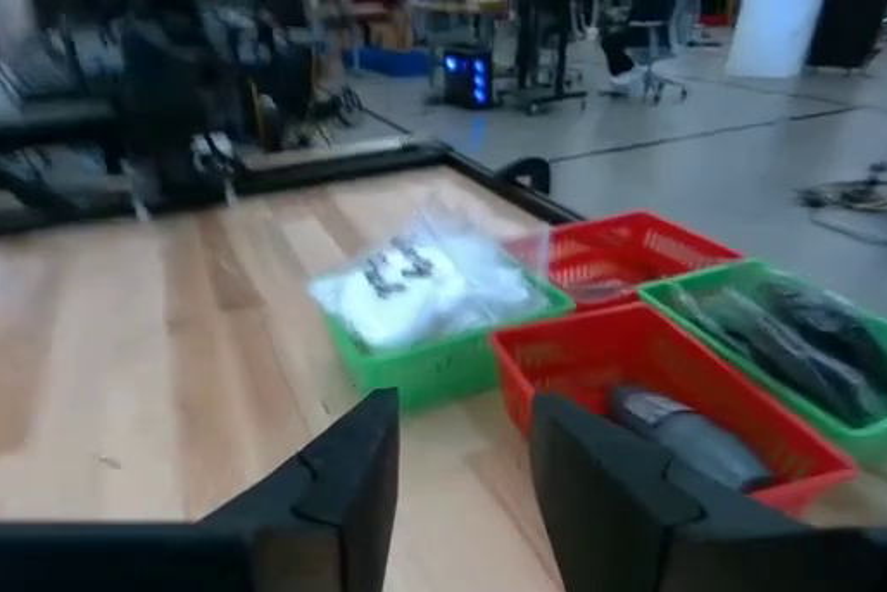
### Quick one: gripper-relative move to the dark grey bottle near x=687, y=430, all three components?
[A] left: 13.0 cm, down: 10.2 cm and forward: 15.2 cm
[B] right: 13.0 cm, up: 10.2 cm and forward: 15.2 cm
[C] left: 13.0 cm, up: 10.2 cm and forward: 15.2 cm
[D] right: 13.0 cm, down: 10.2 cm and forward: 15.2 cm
[D]

